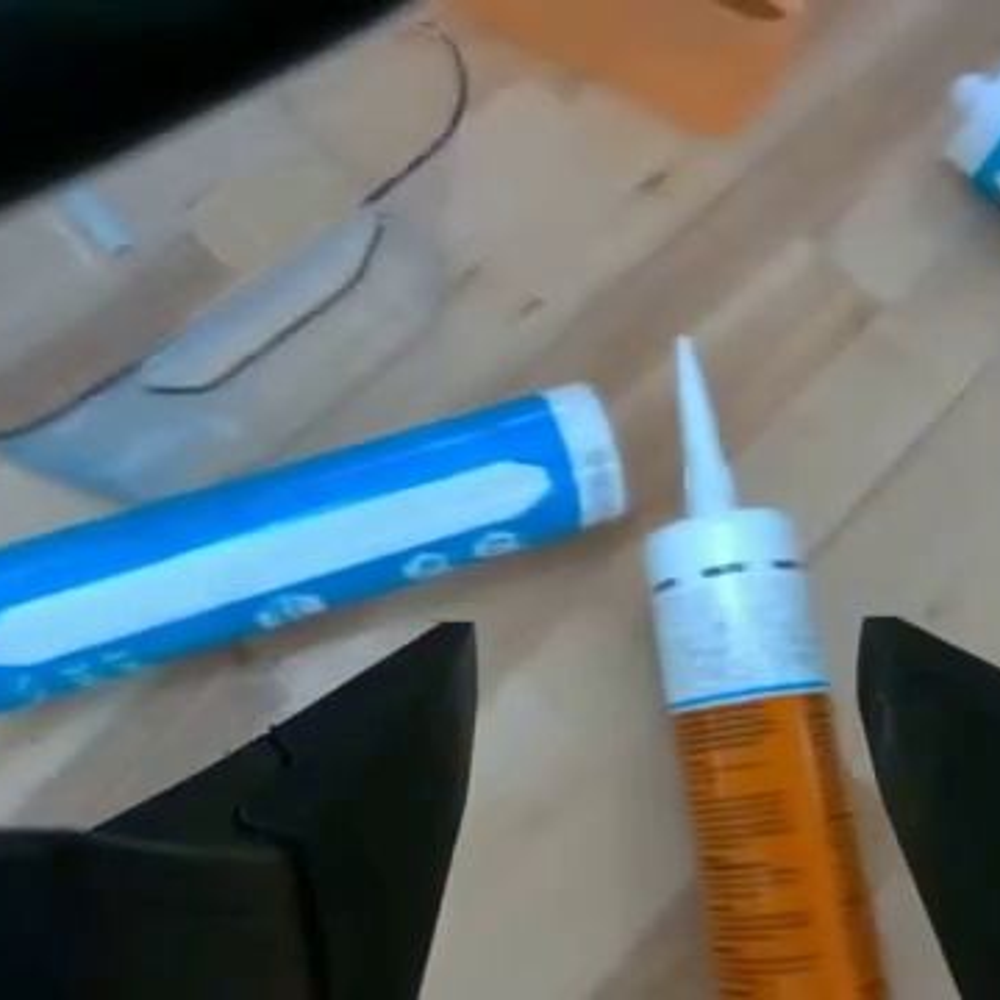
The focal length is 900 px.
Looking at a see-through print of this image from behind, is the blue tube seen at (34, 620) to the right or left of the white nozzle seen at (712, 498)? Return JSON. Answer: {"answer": "right"}
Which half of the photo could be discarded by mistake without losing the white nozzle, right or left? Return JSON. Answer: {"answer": "left"}
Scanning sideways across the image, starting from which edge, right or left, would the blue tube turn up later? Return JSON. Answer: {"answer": "right"}
